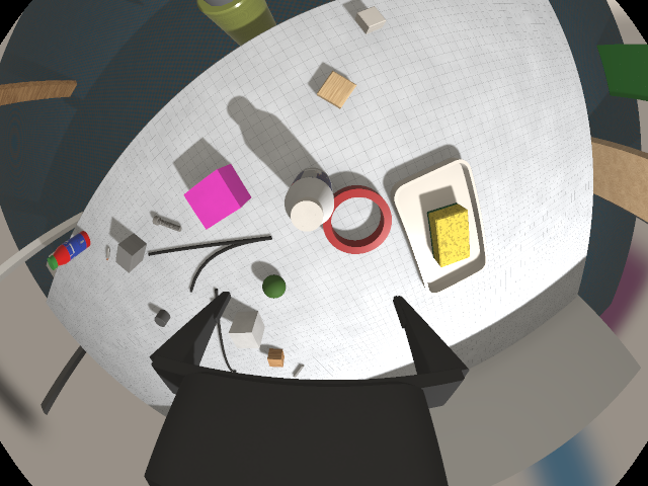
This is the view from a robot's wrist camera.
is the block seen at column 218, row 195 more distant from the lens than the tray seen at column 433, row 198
no
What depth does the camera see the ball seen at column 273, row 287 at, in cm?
36.3 centimeters
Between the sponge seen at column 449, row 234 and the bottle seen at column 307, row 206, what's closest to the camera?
the bottle
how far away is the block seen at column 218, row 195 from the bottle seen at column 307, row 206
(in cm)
14.5 centimeters
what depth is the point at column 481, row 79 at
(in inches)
9.6 inches
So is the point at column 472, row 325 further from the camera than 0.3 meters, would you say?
yes
